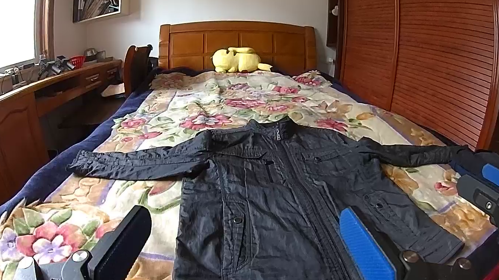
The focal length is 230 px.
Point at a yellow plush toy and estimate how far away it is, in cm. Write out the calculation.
Position in the image: (231, 60)
Opposite edges: (212, 59), (260, 59)
Size in the image = 260 - 212 = 48 px
True size ~ 36.0 cm
Depth = focal length * true size / size in the image = 230 * 36.0 / 48 = 172.5 cm
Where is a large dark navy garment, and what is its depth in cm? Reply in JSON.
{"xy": [261, 254], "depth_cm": 30.7}
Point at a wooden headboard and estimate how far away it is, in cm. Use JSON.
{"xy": [288, 47], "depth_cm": 179.9}
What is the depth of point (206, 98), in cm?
120.6
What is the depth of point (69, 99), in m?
1.094
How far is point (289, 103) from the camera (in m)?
1.105
